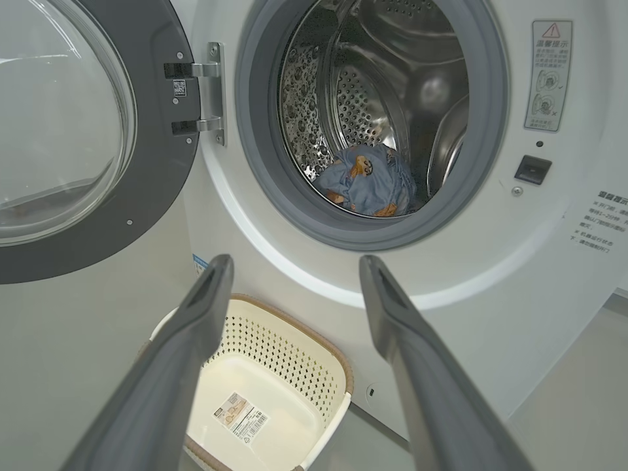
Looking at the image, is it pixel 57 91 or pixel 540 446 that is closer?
pixel 57 91

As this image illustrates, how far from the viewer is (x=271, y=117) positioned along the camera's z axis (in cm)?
49.2

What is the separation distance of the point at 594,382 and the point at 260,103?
839 millimetres

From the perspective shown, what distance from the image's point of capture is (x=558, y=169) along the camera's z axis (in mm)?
284

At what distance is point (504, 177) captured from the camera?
31.1 centimetres

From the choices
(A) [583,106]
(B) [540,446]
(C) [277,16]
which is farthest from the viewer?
(B) [540,446]

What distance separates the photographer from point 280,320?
1.731 ft

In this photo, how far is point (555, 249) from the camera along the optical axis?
0.293 meters

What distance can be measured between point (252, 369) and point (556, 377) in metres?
0.614

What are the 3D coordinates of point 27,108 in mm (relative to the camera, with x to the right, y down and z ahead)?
(-313, -141, 320)

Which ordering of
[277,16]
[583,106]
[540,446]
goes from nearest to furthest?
[583,106]
[277,16]
[540,446]

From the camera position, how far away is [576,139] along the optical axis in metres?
0.269

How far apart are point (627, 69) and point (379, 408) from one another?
0.487 m

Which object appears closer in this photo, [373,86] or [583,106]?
[583,106]

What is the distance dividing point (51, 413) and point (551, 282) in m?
0.726

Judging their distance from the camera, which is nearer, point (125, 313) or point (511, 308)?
point (511, 308)

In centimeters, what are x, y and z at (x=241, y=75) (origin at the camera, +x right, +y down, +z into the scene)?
(-9.7, -21.2, 42.7)

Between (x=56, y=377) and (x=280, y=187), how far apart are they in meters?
0.543

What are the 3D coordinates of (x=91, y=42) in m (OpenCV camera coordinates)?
(-0.241, -0.211, 0.330)

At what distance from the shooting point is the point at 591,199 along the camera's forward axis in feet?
0.878

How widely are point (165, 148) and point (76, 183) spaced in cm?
12.1

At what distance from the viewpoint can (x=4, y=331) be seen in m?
0.577

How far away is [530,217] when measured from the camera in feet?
1.006
